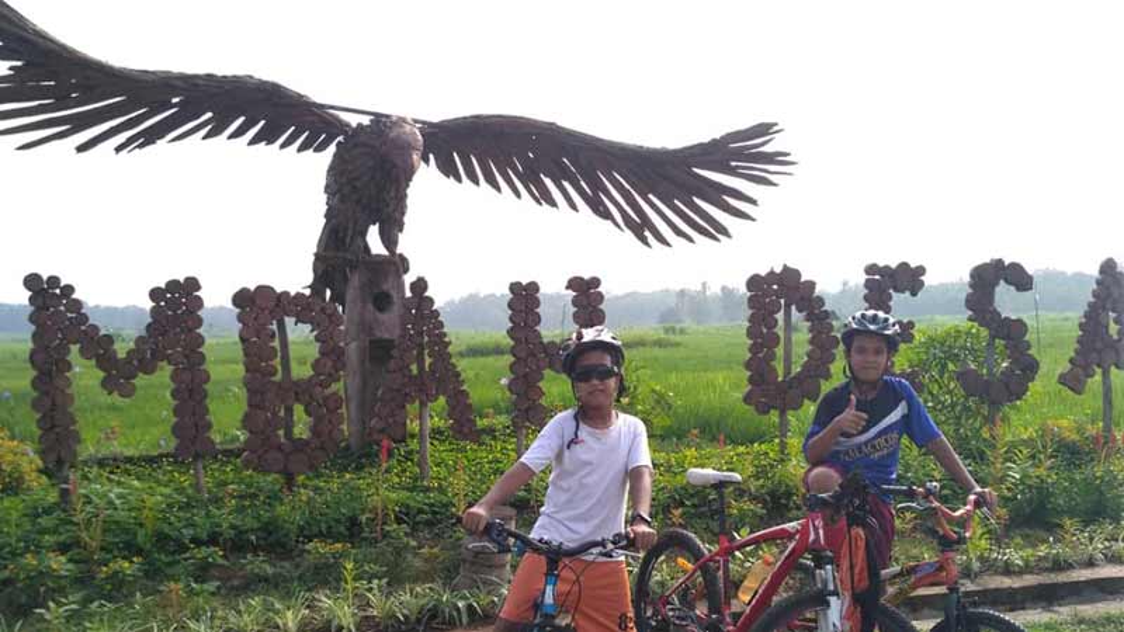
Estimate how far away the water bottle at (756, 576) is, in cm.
335.7
